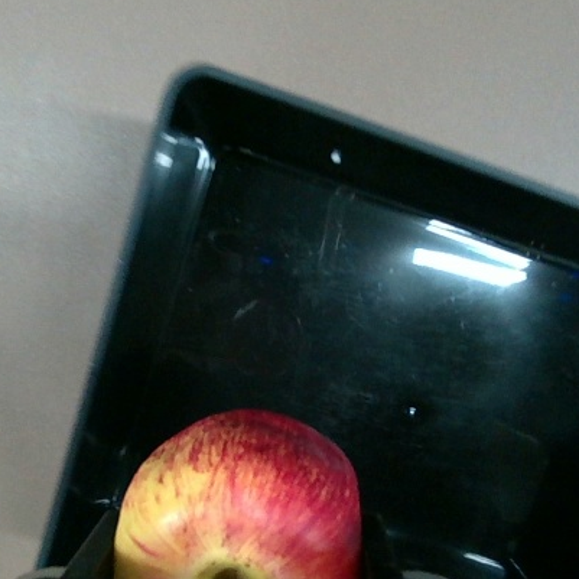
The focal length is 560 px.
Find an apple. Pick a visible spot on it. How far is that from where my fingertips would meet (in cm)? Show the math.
Where the fingertips would meet: pixel (242, 557), depth ~ 16.4 cm
Apple: pixel (238, 533), depth ~ 12.6 cm
Ahead = object depth - fingertip depth = 12.6 - 16.4 = -3.8 cm
Right of the fingertips ~ 0.2 cm
Down from the fingertips ~ -2.0 cm
Distance = sqrt(ahead**2 + right**2 + down**2) = sqrt((-3.8)**2 + 0.2**2 + (-2.0)**2) = 4.3 cm
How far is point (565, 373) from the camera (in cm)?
32.1
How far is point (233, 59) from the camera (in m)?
0.290
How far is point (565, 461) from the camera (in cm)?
33.1
